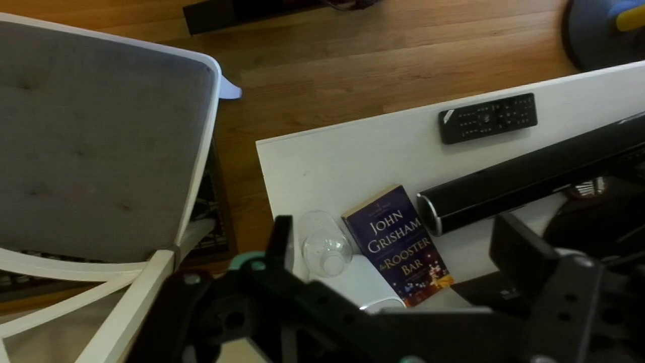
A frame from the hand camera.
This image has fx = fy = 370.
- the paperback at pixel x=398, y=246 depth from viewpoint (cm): 59.5
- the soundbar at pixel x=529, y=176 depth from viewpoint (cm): 56.7
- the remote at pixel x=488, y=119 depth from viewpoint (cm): 59.5
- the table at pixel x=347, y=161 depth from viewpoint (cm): 60.4
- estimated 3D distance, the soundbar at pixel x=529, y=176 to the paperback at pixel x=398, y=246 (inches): 8.9
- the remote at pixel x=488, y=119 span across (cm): 5.4
